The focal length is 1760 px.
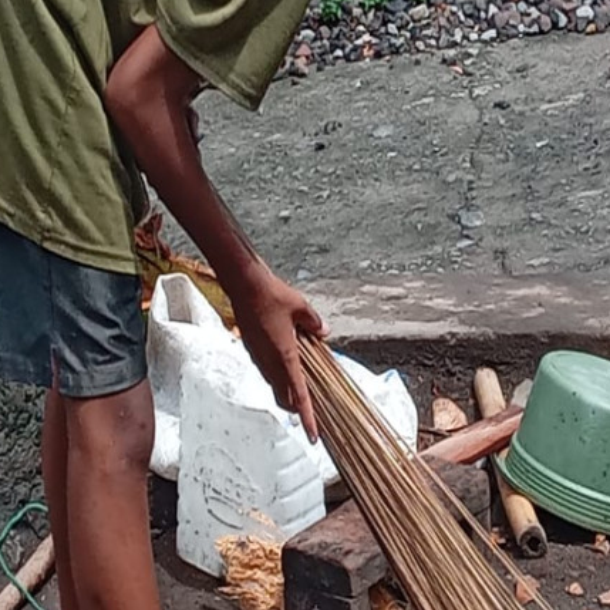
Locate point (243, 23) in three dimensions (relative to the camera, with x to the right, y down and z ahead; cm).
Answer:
(-7, -34, 213)

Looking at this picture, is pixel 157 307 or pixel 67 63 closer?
pixel 67 63

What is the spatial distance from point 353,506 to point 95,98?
1215 millimetres

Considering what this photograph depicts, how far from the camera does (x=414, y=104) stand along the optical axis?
6.08 m

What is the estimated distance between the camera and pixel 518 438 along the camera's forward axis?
348 centimetres

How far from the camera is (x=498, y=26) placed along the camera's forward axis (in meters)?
6.58

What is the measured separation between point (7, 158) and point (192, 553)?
1314mm

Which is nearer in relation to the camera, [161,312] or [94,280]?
[94,280]

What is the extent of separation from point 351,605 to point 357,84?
11.4 feet

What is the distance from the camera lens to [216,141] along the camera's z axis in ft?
19.6

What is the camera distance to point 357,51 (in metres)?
6.53

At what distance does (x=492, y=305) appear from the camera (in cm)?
402

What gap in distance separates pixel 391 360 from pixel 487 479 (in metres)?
0.60

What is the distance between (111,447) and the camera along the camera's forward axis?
2465 mm

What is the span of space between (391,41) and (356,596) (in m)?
3.79

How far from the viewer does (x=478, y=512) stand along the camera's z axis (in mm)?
3374

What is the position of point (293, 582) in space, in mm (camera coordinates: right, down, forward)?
(-20, 496, 3168)

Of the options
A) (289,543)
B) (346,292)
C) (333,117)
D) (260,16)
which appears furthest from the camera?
(333,117)

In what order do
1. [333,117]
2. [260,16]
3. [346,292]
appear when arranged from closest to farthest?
[260,16] < [346,292] < [333,117]

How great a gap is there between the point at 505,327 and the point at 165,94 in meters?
1.84

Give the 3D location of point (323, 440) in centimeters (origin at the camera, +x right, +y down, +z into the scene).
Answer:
(3, 20, 263)

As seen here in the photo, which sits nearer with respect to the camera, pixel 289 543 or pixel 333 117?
pixel 289 543

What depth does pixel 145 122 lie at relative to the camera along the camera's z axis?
2.20 metres
